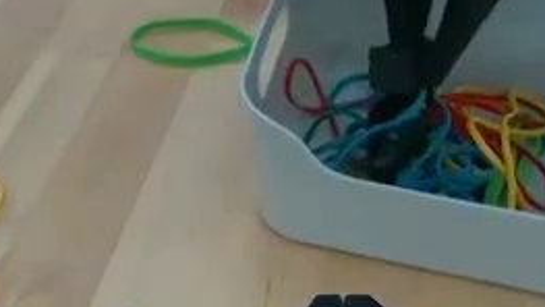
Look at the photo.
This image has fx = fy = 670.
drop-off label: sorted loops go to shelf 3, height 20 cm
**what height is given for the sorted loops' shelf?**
The label gives a height of 20 cm.

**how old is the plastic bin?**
Can't tell from a photo.

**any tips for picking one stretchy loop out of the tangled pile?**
Pinch a single loop near the top and lift slowly so the others can slip free.

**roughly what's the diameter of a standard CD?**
About 12 cm.

**Relative to the bin at (x=502, y=233), how far back does the spot at pixel (x=197, y=42) sit? A rough figure will do.**
0.14 meters

**Please report the distance between the lens and the spot at pixel (x=334, y=140). A rough figure will do.**
0.33 meters

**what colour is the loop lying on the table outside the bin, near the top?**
It's green.

